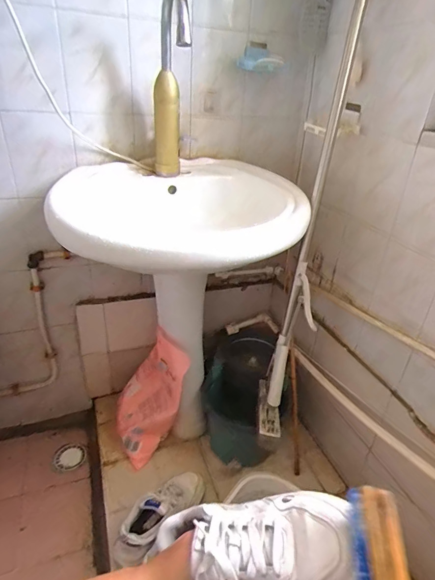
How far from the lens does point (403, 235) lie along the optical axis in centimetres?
77.8

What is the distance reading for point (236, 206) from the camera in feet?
2.969

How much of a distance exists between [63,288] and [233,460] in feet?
2.321

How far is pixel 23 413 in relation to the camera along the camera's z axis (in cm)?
120.3

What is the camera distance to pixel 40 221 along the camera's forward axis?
89.8 centimetres

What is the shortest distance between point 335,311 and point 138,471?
2.412 feet

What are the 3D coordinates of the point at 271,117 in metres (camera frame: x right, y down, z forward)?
(0.156, -0.495, 1.047)

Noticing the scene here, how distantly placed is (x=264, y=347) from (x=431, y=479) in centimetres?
62.7

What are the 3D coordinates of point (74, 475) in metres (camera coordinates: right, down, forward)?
(-0.439, 0.572, 1.122)

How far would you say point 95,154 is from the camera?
3.042ft

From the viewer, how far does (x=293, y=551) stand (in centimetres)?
37.0

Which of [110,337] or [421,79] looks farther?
[110,337]

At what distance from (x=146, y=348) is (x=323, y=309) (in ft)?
1.945

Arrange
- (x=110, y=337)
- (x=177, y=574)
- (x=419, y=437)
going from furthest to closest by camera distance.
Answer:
(x=110, y=337)
(x=419, y=437)
(x=177, y=574)

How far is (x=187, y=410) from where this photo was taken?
3.739ft

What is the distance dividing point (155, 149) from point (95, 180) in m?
0.163

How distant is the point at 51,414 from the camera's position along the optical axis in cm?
124.3

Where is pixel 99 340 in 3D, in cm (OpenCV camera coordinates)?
(-37.7, 16.1, 117.0)

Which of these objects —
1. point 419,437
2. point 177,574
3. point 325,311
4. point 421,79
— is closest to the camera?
point 177,574

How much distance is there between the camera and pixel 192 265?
634 mm

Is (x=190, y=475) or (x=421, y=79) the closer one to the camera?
(x=421, y=79)

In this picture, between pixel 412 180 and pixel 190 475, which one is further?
pixel 190 475

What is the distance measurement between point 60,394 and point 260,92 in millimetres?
1115
